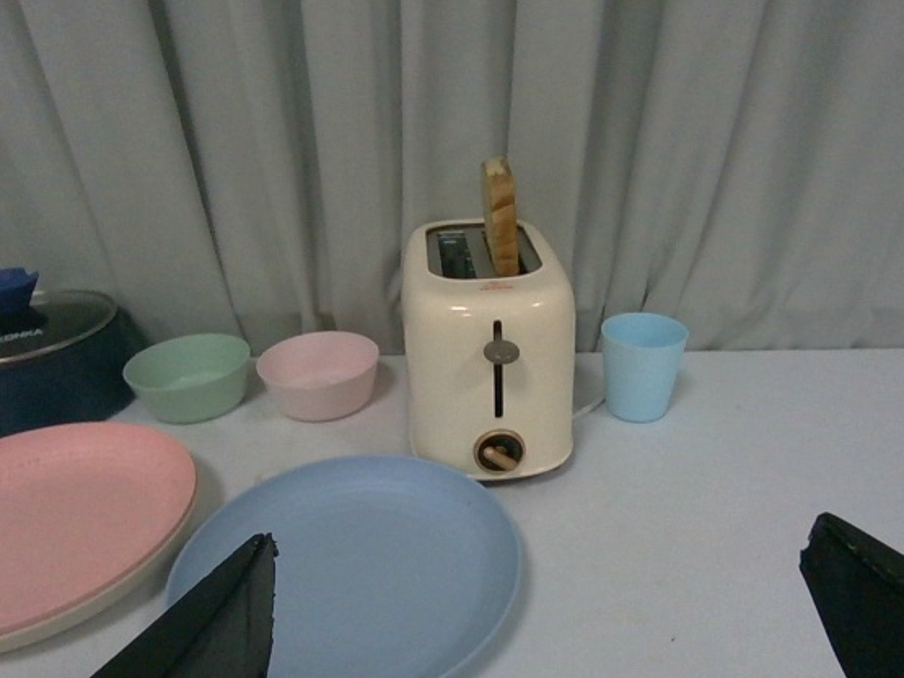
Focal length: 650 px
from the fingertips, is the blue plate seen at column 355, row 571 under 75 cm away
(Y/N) Y
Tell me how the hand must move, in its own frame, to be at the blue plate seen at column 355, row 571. left: 8.1 cm, down: 25.8 cm, forward: 24.7 cm
